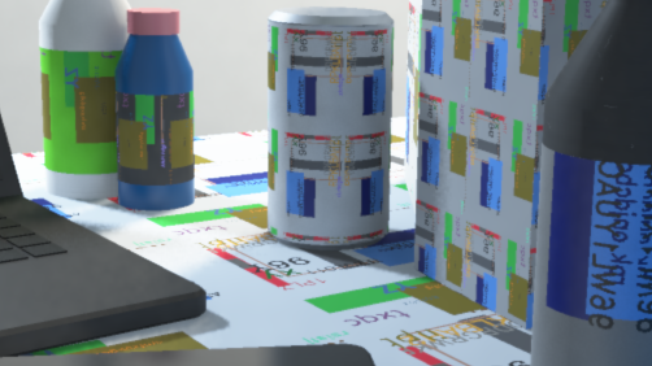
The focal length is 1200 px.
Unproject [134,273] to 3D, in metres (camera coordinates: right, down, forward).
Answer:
(-0.086, 0.041, 0.550)

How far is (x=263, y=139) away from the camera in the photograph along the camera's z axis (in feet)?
3.050

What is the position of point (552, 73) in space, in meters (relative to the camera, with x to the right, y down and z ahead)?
(0.093, -0.045, 0.492)

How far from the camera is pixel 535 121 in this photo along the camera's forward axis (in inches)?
19.44

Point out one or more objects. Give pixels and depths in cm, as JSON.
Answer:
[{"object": "bottle", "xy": [155, 114], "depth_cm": 69.8}]

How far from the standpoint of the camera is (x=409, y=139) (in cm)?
75.7

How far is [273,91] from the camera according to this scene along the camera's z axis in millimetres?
628

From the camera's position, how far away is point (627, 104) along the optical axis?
375 mm

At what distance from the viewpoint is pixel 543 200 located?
0.407 m

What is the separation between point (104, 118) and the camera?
0.728 metres

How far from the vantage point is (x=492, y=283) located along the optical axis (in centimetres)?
53.4
